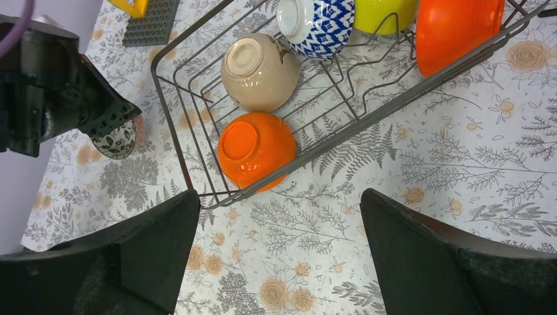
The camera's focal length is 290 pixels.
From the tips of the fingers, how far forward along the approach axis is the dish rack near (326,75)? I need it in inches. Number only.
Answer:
11.4
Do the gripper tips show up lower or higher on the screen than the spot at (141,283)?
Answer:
higher
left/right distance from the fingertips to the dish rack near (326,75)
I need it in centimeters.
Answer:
right: 6.8
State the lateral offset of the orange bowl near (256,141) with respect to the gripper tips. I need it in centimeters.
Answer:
left: 3.0
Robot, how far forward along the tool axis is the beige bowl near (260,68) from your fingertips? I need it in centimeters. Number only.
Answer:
24.8
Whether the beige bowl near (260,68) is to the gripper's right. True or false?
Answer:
false
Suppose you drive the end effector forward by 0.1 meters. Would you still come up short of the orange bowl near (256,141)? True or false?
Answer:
true
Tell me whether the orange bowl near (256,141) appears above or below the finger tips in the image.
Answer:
above
